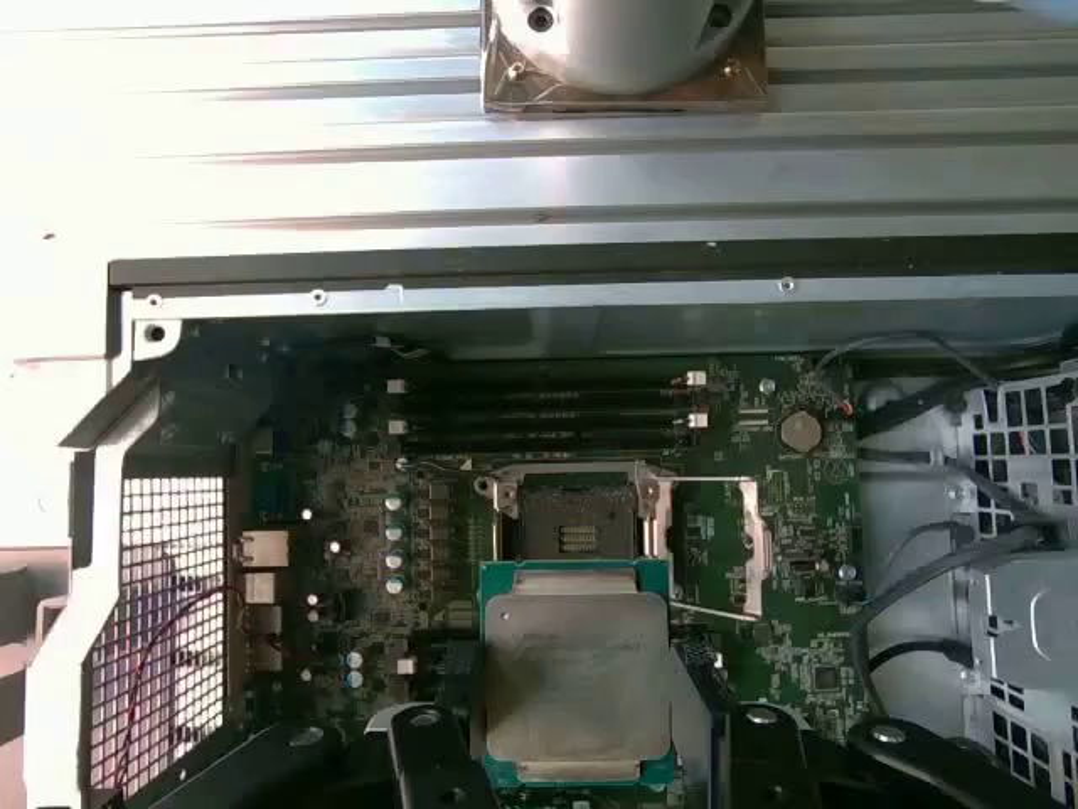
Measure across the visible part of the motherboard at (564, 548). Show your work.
Physical size: about 29.7 cm
Endpoints: (248, 548), (859, 548)
Apparent size = 859 - 248 = 611 px
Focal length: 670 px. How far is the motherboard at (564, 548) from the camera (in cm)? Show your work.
Distance = focal length * physical size / apparent size = 670 * 29.7 / 611 = 32.6 cm
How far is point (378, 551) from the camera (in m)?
0.339
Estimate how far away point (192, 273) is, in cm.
20.0
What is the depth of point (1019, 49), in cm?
37.6
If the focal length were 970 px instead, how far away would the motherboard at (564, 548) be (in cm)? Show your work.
Distance = focal length * physical size / apparent size = 970 * 29.7 / 611 = 47.2 cm
